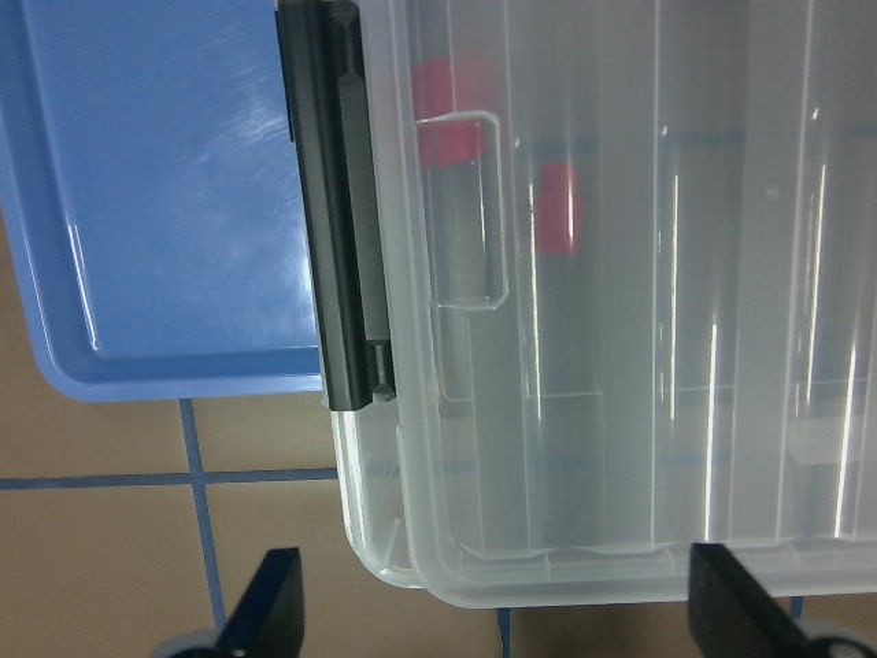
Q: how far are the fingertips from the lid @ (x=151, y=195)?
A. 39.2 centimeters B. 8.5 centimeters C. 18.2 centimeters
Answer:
A
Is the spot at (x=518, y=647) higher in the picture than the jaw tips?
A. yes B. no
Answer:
B
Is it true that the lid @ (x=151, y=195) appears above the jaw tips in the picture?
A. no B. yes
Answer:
B
